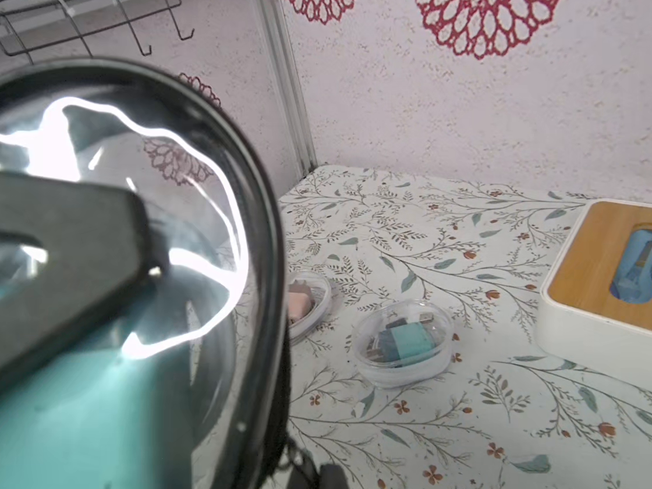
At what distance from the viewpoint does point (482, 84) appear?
0.605 meters

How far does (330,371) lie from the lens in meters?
0.420

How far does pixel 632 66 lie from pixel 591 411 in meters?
0.401

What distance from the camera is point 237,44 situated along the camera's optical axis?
0.725 metres

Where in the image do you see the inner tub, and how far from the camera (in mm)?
(440, 342), 374 mm

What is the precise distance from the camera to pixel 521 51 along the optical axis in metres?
0.555

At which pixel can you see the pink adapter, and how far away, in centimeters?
(300, 301), 46.9 centimeters

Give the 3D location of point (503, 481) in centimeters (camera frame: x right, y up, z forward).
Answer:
(13.9, -17.3, 29.9)

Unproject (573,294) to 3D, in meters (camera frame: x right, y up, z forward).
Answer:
(0.221, -0.042, 0.352)

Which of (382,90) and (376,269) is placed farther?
(382,90)

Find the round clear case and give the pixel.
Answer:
[181, 214]

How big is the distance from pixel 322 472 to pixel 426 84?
66.1cm

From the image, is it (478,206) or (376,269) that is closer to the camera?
(376,269)

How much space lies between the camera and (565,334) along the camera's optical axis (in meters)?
0.353

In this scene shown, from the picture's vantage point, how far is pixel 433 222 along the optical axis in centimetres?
59.4

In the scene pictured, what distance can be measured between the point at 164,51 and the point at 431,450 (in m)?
0.632

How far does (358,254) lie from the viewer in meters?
0.573

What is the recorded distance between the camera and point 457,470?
312 millimetres

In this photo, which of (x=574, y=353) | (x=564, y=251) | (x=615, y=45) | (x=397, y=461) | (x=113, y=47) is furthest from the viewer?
(x=113, y=47)

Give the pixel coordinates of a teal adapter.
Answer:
(47, 456)

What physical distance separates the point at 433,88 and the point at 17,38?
1.864 feet
